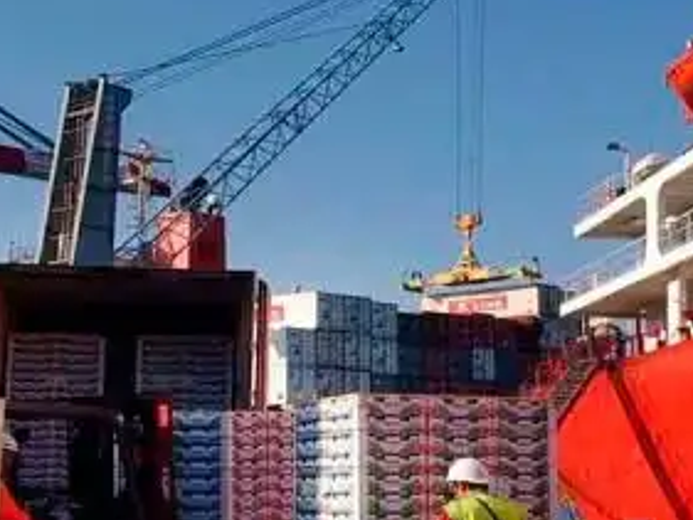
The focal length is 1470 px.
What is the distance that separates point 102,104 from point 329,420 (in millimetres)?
19665

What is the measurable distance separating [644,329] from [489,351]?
10200 mm

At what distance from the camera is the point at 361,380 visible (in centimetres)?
4245

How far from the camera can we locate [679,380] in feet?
81.0

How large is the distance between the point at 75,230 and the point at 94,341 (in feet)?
40.5

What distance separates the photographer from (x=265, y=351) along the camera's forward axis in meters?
13.4

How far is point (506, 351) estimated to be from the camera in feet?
144

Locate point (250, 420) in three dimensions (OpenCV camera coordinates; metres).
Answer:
(-0.64, 1.08, 9.97)

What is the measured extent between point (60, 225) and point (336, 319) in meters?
16.0

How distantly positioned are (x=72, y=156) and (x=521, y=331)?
20138mm

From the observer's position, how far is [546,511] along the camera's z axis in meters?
8.65

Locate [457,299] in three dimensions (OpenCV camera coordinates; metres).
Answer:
(4.29, 1.52, 56.40)

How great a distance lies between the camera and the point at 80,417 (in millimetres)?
9219

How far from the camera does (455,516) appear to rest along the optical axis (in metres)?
7.76

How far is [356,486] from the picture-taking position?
841 cm

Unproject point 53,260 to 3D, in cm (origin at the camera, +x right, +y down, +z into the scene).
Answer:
(-532, 1, 2751)

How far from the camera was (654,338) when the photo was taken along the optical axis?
3128 cm
